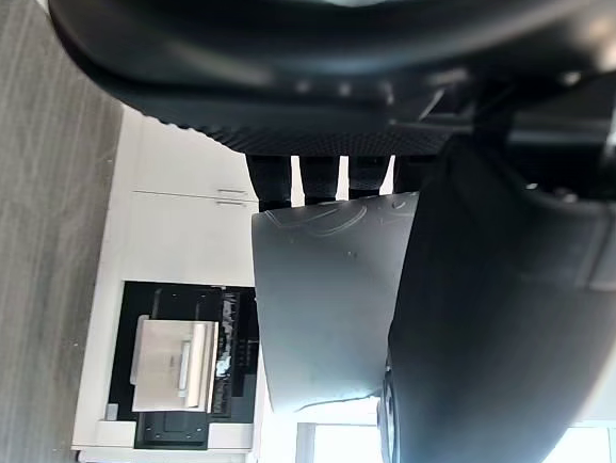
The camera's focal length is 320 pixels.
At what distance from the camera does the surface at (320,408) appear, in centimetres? 8.6cm
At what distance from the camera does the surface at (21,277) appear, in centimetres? 109.0cm
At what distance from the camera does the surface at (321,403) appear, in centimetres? 8.5cm
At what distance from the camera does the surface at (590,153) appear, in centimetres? 4.0cm
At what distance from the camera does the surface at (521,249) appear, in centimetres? 3.8cm
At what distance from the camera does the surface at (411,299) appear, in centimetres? 5.9cm
